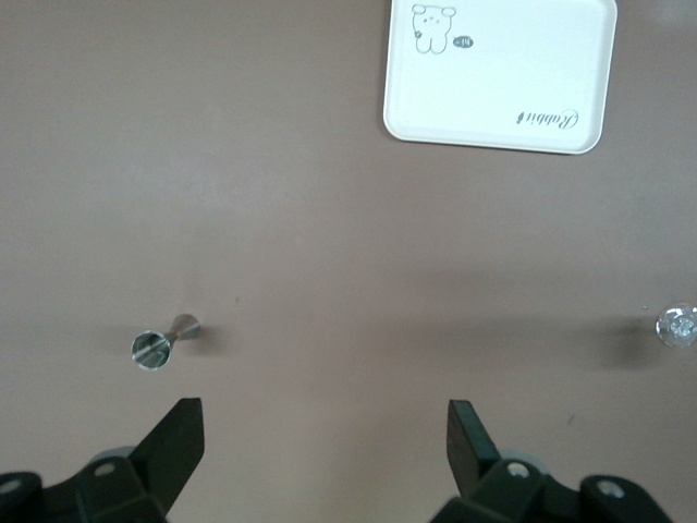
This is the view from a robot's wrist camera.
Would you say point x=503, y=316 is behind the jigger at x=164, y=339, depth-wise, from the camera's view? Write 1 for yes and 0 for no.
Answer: 1
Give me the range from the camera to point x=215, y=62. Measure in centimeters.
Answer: 57.9 centimetres.
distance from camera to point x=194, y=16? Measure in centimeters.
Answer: 57.2 centimetres.
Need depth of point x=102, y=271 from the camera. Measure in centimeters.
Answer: 60.8 centimetres.
